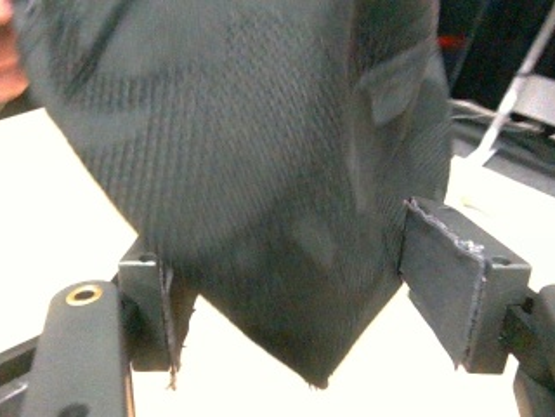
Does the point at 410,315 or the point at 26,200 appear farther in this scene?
the point at 26,200

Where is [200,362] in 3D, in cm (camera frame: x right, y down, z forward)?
(-5.8, 11.6, 28.2)

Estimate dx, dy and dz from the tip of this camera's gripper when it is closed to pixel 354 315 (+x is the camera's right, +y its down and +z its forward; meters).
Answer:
(0.018, 0.026, 0.003)

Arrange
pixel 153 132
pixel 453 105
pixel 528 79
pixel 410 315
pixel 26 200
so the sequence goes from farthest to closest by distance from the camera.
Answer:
pixel 453 105 > pixel 528 79 > pixel 26 200 > pixel 410 315 > pixel 153 132

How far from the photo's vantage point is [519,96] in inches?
59.95

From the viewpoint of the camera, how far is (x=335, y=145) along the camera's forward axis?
0.314 ft

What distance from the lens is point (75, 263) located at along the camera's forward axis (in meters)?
0.338

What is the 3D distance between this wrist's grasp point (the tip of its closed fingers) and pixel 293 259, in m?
0.014

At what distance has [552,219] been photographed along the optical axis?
45.6 centimetres

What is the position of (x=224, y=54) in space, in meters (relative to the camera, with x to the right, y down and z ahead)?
(-0.012, -0.036, 0.088)

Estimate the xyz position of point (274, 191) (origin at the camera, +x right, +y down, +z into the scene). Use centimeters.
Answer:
(-0.1, -0.4, 9.3)

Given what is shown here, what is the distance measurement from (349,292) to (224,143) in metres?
0.057

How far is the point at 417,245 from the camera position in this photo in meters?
0.092

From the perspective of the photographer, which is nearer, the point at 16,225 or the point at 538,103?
the point at 16,225

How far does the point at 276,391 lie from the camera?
272mm

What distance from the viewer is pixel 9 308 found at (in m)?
0.298

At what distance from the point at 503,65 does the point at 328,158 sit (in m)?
2.185

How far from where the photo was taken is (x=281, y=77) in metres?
0.089

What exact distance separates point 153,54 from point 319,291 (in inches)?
2.93

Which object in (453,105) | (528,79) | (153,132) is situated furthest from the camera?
(453,105)

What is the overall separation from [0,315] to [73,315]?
308 millimetres

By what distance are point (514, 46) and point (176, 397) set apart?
2134 mm

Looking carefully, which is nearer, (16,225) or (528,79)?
(16,225)

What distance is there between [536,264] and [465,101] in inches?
76.01

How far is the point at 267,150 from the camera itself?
3.59 inches

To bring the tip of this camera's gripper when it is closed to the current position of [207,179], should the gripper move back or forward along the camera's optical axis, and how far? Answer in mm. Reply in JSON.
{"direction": "back", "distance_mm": 22}

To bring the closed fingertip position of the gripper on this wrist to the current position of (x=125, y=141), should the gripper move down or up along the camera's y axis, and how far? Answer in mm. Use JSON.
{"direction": "up", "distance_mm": 22}
